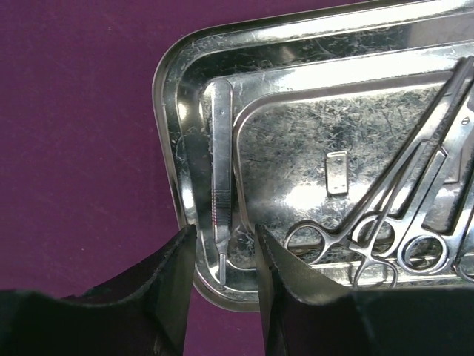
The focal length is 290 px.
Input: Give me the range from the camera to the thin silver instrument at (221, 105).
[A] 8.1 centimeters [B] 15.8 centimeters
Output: B
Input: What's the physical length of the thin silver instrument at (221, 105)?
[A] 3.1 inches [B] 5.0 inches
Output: B
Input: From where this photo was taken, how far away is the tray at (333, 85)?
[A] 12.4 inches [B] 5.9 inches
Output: B
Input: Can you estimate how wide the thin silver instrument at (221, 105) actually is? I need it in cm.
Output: 1.1 centimeters
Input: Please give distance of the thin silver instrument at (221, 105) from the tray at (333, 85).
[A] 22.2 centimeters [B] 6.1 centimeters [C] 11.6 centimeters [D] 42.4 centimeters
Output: B
